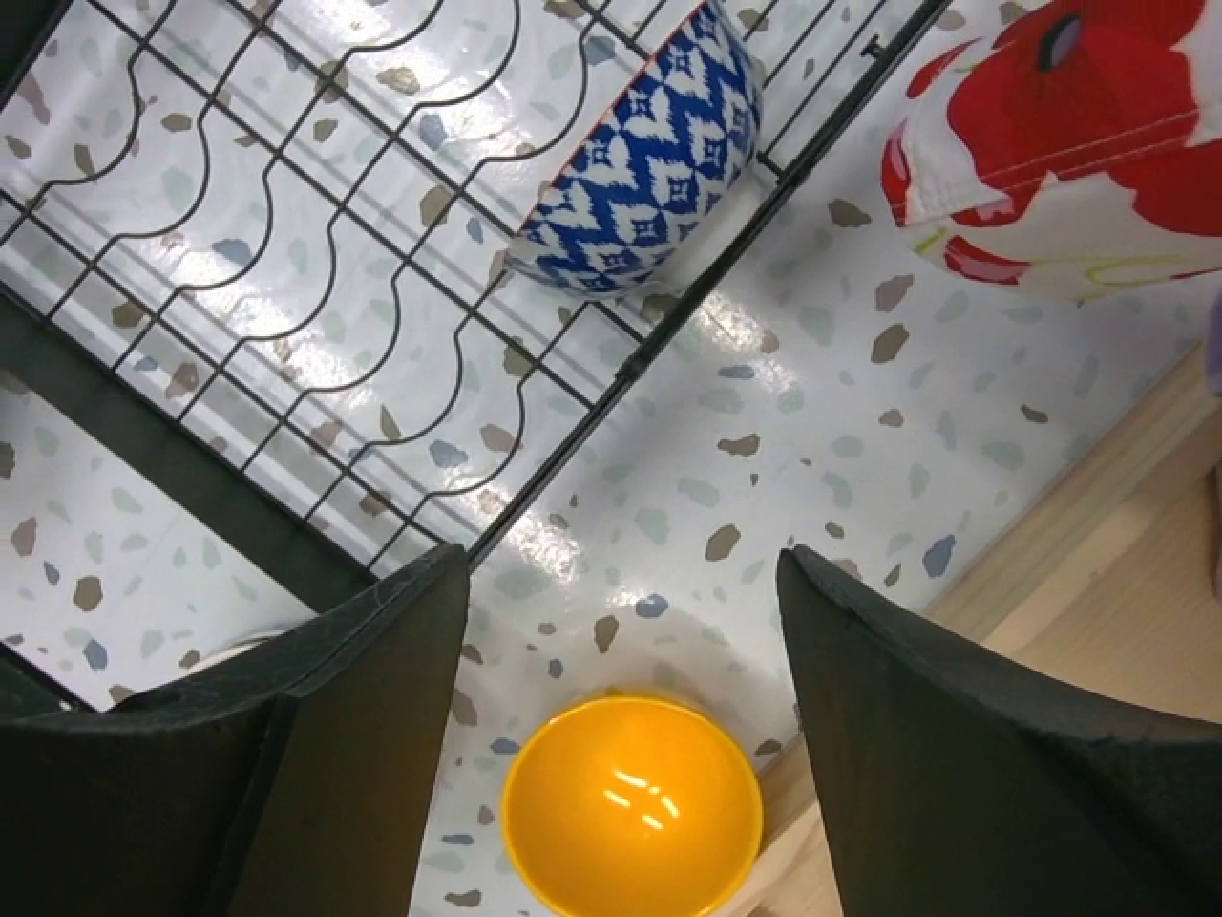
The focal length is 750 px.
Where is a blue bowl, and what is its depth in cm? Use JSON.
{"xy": [673, 144], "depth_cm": 22.1}
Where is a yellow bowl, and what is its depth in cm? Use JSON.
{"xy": [631, 807], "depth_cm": 35.2}
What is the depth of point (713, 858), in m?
0.330
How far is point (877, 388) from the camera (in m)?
0.344
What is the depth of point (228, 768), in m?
0.064
